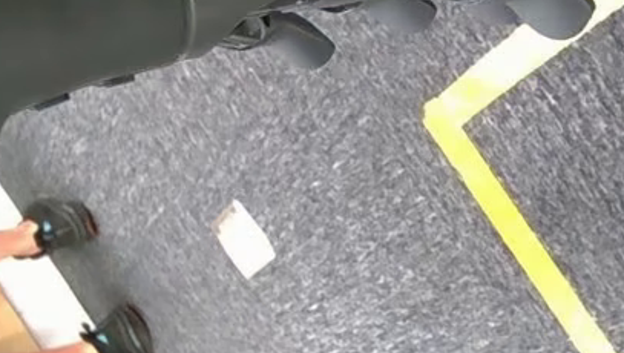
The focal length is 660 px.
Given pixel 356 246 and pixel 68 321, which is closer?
pixel 356 246

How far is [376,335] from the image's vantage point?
98.3cm

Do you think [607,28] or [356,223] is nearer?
[607,28]

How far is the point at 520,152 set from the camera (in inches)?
27.85

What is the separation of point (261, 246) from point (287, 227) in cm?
8.5

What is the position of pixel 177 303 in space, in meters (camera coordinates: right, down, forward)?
(-0.255, 0.246, 1.326)

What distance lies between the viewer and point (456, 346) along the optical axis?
88.3cm

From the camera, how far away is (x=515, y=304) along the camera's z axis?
2.597 feet

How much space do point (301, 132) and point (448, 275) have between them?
0.920 ft

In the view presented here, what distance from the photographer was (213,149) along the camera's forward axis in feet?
3.51

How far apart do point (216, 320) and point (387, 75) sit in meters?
0.66

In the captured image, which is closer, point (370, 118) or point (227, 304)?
point (370, 118)

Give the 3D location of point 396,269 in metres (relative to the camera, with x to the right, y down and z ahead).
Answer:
(0.118, 0.128, 0.902)

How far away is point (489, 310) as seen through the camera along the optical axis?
82.2 cm

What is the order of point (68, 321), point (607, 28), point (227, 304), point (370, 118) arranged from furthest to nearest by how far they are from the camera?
point (68, 321)
point (227, 304)
point (370, 118)
point (607, 28)

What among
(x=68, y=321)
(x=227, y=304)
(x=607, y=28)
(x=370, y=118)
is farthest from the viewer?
(x=68, y=321)

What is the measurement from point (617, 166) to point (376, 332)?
0.47 m

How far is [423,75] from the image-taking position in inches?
29.82

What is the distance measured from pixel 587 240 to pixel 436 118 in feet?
0.73

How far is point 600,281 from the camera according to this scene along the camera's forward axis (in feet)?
2.29

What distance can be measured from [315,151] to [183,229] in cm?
39.1

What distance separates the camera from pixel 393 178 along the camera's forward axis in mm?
847

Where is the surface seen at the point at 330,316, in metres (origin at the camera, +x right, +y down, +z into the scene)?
(0.032, 0.220, 1.035)
